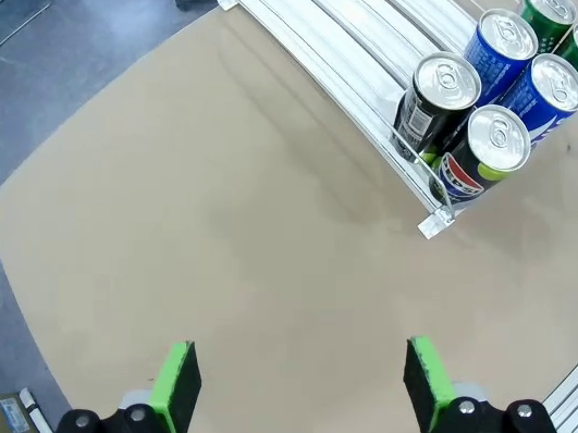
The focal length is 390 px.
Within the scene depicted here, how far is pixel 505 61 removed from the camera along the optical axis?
24.7 cm

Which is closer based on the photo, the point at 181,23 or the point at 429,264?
the point at 429,264

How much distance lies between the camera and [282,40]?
415 mm

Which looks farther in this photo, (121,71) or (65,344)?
(121,71)

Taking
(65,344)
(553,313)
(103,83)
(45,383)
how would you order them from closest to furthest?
(553,313) < (65,344) < (45,383) < (103,83)

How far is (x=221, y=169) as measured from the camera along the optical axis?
0.396 m

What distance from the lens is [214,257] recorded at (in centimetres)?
37.8

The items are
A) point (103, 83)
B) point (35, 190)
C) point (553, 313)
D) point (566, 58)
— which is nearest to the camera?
point (566, 58)

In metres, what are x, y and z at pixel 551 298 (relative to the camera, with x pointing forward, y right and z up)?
(0.336, 0.271, -0.084)

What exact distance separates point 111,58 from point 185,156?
4.693 feet

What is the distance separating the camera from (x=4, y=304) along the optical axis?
1.307 metres

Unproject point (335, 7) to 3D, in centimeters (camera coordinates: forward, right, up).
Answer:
(42.0, 5.4, 25.0)

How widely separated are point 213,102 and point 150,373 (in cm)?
29.4

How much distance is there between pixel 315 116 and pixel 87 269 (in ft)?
0.968

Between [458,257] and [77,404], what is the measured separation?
0.437 m

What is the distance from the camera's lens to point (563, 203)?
0.353 meters

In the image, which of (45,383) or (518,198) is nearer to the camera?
(518,198)

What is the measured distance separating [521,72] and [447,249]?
0.181m

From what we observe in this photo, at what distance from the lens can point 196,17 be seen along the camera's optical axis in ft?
4.940

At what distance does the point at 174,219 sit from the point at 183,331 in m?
0.113

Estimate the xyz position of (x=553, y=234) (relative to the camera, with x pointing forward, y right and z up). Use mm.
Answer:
(348, 279, -18)

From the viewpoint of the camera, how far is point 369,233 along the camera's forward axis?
1.209ft

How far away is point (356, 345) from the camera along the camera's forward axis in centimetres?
34.8
